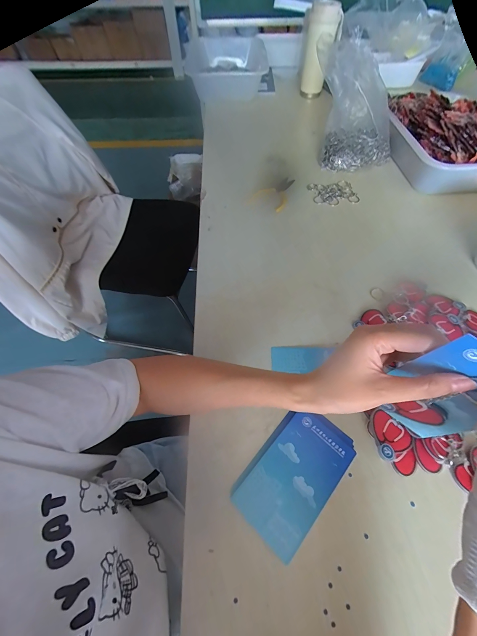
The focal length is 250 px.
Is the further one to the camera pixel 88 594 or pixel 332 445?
pixel 332 445

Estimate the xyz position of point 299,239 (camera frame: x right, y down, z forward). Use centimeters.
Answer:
(12.7, -16.3, 52.5)

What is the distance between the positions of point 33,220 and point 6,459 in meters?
0.778

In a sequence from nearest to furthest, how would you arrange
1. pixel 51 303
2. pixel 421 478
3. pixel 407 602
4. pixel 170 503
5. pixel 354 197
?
pixel 407 602, pixel 421 478, pixel 170 503, pixel 354 197, pixel 51 303

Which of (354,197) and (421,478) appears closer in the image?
(421,478)

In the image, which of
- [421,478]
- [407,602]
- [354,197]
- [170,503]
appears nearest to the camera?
[407,602]

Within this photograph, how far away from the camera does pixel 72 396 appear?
0.784 feet

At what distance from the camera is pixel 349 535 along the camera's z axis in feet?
0.875

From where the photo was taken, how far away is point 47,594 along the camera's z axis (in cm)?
17.4

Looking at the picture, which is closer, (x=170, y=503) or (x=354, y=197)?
(x=170, y=503)

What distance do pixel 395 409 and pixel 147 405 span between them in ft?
0.909

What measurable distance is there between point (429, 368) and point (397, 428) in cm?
16.0

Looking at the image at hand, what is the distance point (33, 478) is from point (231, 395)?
17.7 cm

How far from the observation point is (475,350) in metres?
0.166

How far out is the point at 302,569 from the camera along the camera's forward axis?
0.251 meters

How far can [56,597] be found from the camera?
0.578 ft

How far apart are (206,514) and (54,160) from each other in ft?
3.366

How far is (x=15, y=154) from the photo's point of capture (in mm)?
693

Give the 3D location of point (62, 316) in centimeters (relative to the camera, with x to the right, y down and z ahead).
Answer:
(-58.9, -0.5, 84.2)

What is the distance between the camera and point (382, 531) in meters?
0.269

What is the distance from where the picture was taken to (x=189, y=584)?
250 millimetres

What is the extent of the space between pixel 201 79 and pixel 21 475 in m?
0.918

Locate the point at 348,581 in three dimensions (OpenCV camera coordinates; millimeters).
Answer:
(109, 259, 248)
